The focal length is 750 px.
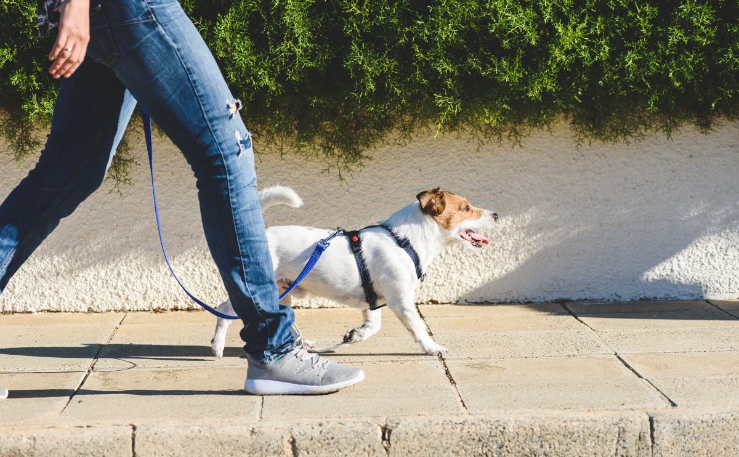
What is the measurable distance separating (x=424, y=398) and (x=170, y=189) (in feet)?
8.25

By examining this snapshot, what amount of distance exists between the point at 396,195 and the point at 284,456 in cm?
248

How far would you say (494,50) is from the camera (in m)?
4.55

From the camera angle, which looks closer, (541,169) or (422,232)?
(422,232)

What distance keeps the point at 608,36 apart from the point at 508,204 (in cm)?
123

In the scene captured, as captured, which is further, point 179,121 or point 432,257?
point 432,257

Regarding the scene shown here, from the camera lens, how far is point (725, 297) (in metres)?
5.13

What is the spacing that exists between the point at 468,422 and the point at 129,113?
1856mm

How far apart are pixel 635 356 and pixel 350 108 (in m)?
2.24

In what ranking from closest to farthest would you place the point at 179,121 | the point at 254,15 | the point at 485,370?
the point at 179,121, the point at 485,370, the point at 254,15

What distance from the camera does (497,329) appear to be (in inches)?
176

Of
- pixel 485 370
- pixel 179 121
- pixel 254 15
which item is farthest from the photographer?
pixel 254 15

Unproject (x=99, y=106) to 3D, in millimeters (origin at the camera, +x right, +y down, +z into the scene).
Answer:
(-1067, -481, 2961)

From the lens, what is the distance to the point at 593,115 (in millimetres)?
4906

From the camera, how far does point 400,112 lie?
4.82 metres

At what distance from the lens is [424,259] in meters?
4.09

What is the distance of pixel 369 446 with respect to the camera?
2.82 meters

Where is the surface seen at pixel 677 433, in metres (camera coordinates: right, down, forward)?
(1.18, 0.79, 2.88)

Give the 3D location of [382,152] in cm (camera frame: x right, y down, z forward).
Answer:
(9, -50, 494)

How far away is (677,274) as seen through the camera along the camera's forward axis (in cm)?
512

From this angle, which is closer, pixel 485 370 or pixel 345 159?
pixel 485 370

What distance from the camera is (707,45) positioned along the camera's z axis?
181 inches

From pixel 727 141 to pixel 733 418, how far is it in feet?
8.64
